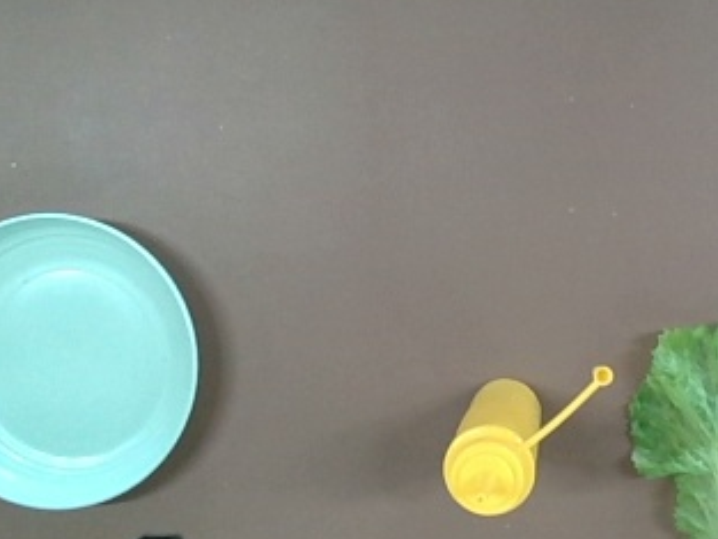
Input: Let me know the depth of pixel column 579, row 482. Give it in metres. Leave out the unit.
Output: 0.587
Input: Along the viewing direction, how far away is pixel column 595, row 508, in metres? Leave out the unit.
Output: 0.585
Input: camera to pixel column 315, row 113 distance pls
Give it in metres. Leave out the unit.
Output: 0.611
